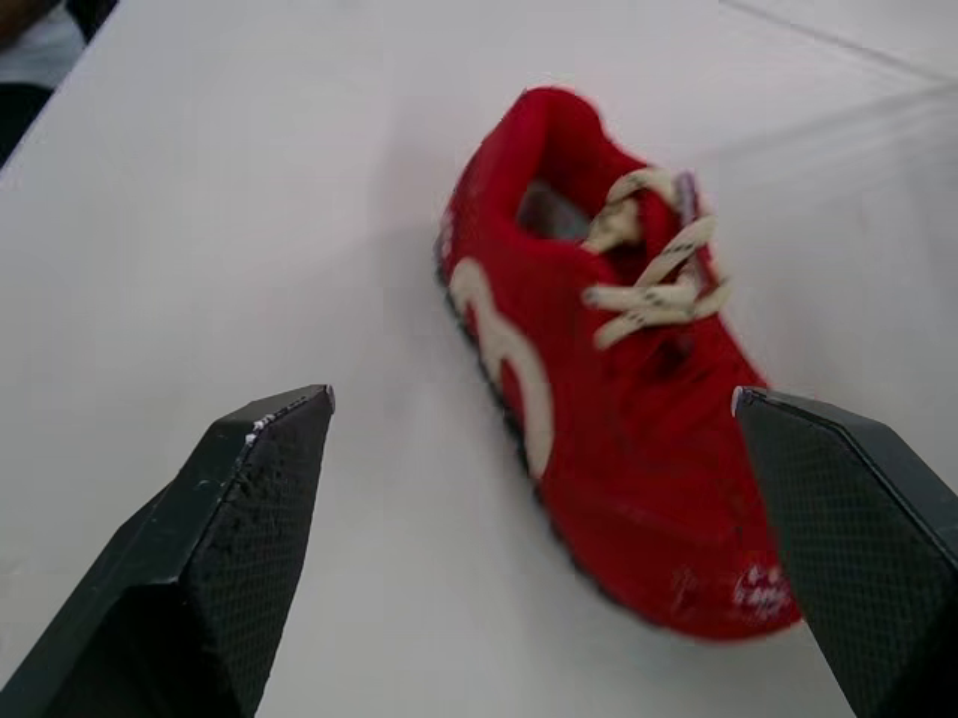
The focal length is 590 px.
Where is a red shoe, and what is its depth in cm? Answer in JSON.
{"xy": [614, 362], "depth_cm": 14.6}
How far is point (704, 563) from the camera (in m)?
0.143
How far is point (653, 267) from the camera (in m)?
0.147
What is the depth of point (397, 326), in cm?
19.2
